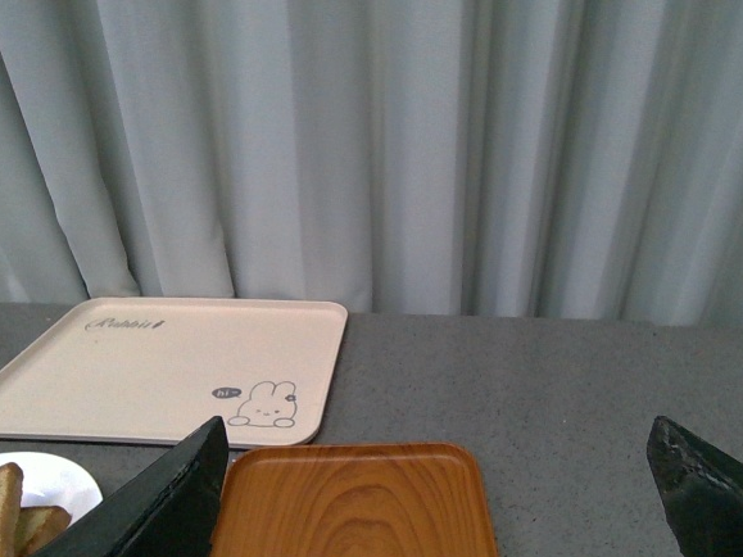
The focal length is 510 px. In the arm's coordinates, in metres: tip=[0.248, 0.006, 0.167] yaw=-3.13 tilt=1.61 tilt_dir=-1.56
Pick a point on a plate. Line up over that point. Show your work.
Plate: at (55, 480)
Going straight down, the gripper lands: below the image
Offset right in the image ≈ -0.288 m
Offset up in the image ≈ 0.228 m
Image right, in the arm's axes = (cos(yaw), sin(yaw)) = (cos(-3.13), sin(-3.13)) = (-1.000, -0.012)
Image up, in the arm's axes = (-sin(yaw), cos(yaw)) = (0.012, -1.000)
Move = offset right * image right + offset up * image up = -0.288 * (-1.000, -0.012) + 0.228 * (0.012, -1.000) = (0.291, -0.225) m
Target = tip + move = (0.248, 0.006) + (0.291, -0.225) = (0.539, -0.219) m
Length of the move = sqrt(0.291^2 + (-0.225)^2) = 0.368 m
Already lined up (within 0.02 m)? 0.368 >= 0.02, so no
